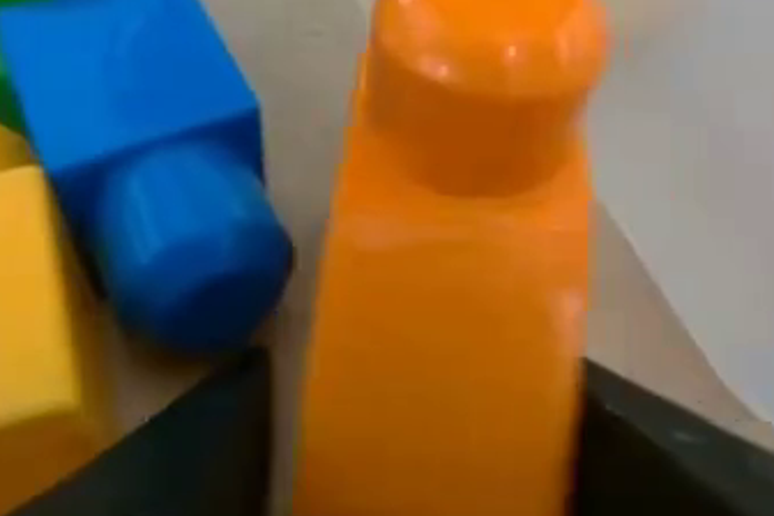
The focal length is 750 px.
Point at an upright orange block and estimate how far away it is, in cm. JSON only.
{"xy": [457, 270], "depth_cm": 8.7}
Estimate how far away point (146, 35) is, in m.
0.115
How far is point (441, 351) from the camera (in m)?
0.086
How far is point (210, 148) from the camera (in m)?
0.106
